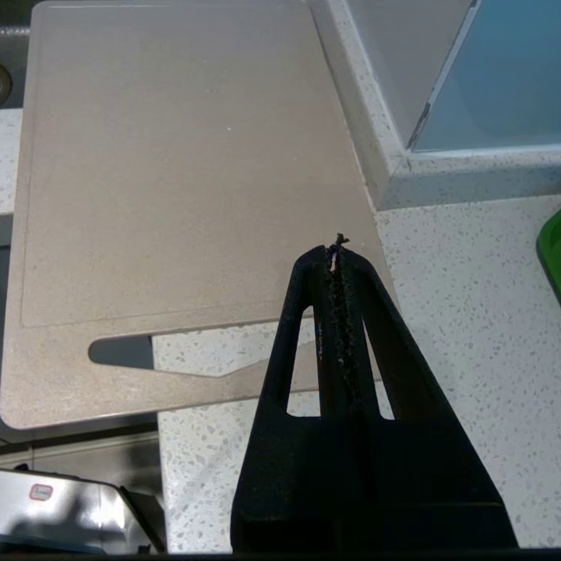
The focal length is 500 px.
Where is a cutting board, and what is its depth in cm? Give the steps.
Position in the image: (191, 178)
Edges: (15, 214), (371, 213)
Size in pixels = √((371 − 15)² + (214 − 213)²) = 356 px
Actual size ≈ 24.5 cm
Distance = focal length × actual size ÷ size in pixels = 500 × 24.5 ÷ 356 = 34.4 cm
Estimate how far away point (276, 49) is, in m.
0.43
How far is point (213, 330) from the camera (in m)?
0.31
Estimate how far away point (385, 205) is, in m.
0.38
